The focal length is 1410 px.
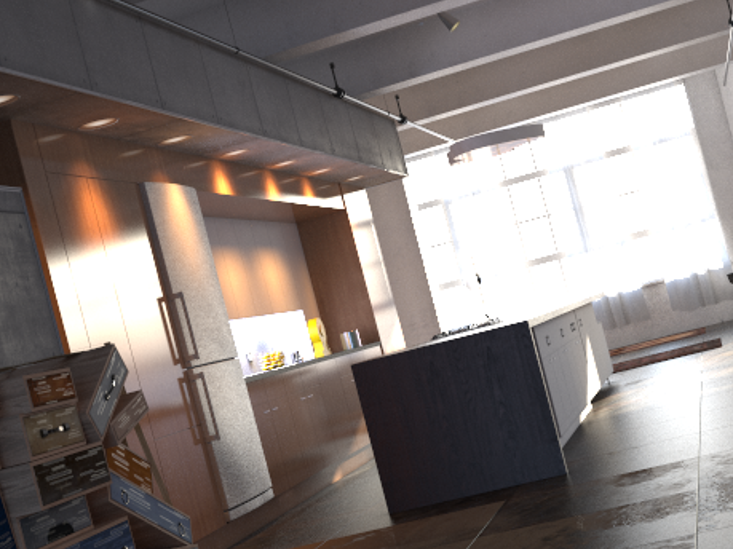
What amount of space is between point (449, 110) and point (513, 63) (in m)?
0.93

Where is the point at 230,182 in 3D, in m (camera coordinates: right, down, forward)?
(-1.06, -0.71, 11.05)

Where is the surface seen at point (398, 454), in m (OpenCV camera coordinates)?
(0.20, 1.12, 8.73)

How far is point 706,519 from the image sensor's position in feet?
19.2

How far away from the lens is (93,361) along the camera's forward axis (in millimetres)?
4988

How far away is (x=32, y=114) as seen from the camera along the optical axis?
302 inches

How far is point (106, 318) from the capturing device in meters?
8.14

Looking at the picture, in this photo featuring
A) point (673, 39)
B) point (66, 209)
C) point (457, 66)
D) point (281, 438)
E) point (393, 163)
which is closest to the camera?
point (66, 209)

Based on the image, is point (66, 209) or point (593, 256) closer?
point (66, 209)

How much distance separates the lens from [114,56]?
800cm

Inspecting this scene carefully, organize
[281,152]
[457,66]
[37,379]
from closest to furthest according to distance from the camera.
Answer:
1. [37,379]
2. [281,152]
3. [457,66]

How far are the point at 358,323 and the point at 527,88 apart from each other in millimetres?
3973

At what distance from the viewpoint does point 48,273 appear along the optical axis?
761cm

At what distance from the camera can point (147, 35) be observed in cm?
862

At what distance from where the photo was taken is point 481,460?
28.2 ft

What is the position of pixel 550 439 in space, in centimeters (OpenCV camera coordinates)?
(111, 100, 851)

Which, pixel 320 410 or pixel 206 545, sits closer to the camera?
pixel 206 545

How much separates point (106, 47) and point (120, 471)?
138 inches

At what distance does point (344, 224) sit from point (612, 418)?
434 cm

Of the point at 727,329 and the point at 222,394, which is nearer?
the point at 222,394

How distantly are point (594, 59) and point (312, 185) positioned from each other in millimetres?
4669

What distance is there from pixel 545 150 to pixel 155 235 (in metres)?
13.7

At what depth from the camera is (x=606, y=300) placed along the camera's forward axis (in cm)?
2187
